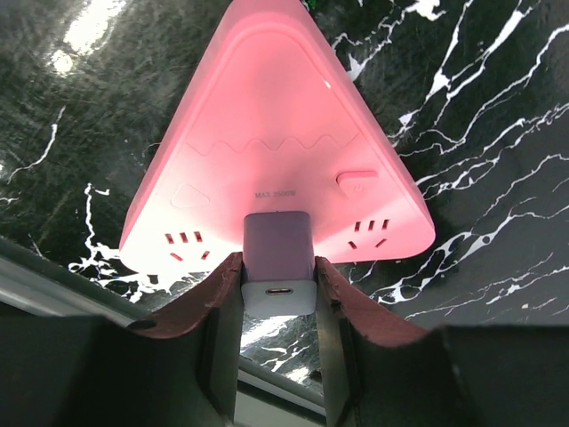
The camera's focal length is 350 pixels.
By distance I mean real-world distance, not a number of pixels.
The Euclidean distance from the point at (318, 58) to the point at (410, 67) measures 6.6 cm.
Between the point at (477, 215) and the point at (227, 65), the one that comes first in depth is the point at (227, 65).
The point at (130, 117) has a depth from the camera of 15.2 cm.
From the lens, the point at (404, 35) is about 14.0 cm away.
